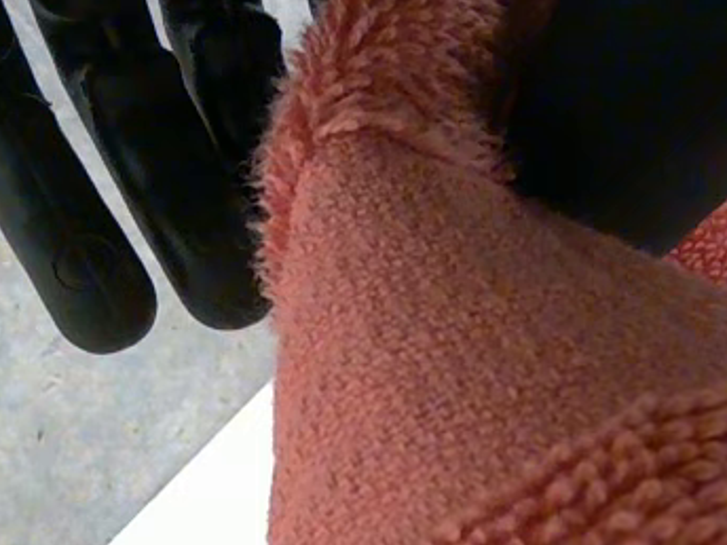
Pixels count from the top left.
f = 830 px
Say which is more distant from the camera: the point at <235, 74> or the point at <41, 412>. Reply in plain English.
Between the point at <235, 74> and the point at <41, 412>, the greater distance from the camera belongs to the point at <41, 412>.

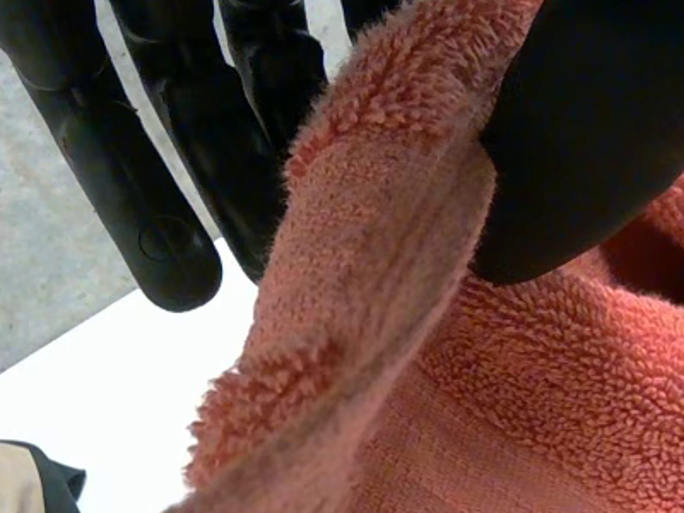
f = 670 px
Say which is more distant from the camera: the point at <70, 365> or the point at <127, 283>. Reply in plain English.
Between the point at <70, 365> and the point at <127, 283>, the greater distance from the camera belongs to the point at <127, 283>.

